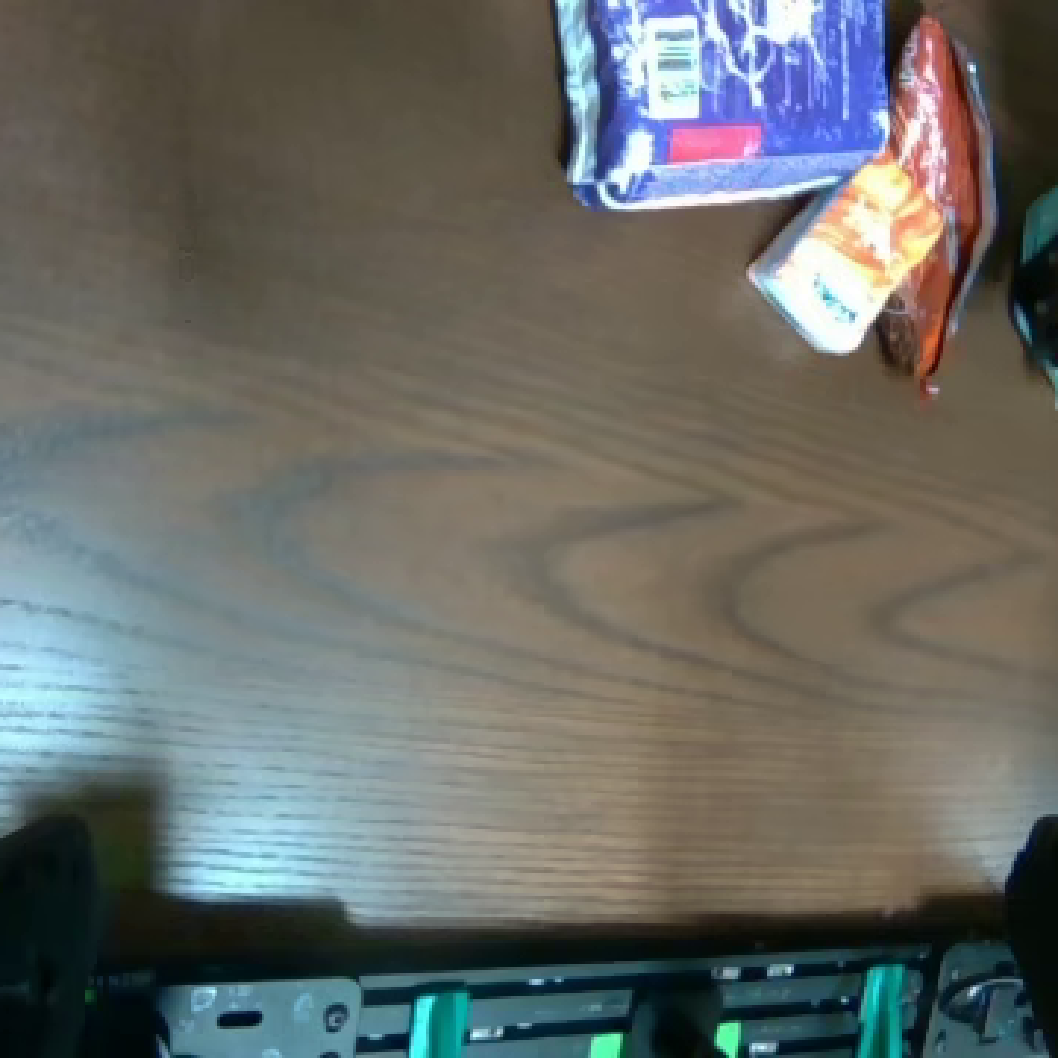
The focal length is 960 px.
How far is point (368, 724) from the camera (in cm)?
38.0
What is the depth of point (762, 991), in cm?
45.2
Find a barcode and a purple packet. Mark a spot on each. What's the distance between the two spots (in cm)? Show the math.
Barcode: at (671, 101), depth: about 33.9 cm
Purple packet: at (730, 92), depth: about 34.7 cm
Difference across the image: about 2.4 cm
Depth difference = 34.7 - 33.9 = 0.8 cm
Straight-line distance = sqrt(difference across the image^2 + depth difference^2) = sqrt(2.4^2 + 0.8^2) = 2.5 cm
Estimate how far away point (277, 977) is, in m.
0.351
